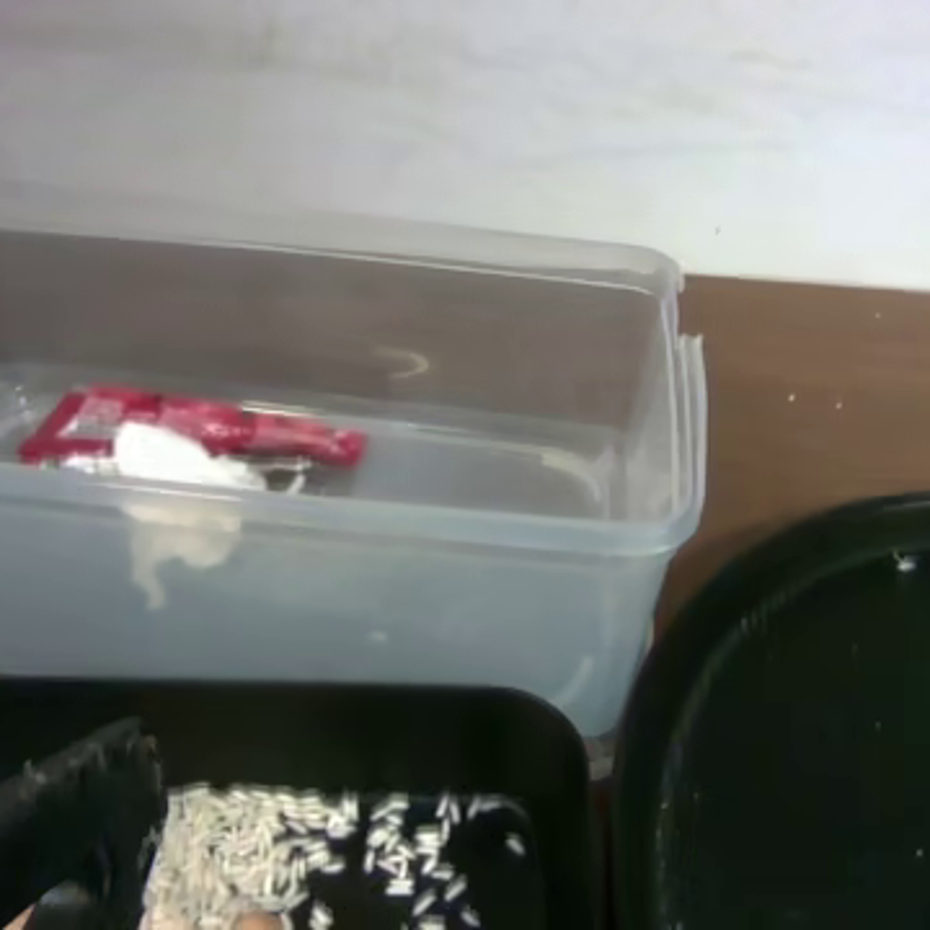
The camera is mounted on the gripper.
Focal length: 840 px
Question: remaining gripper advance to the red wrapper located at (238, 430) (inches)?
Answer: 10.9

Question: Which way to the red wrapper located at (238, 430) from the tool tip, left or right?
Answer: left

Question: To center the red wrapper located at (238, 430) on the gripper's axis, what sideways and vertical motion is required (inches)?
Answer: left 6.0, down 3.1

